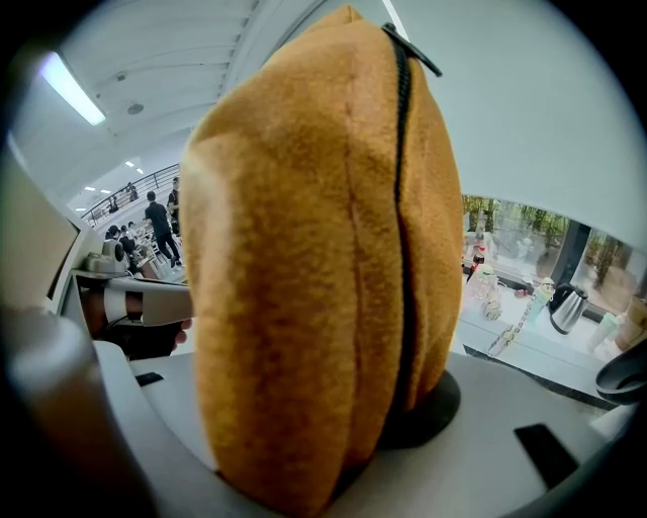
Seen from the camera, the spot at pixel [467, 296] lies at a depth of six hundred fourteen millimetres.
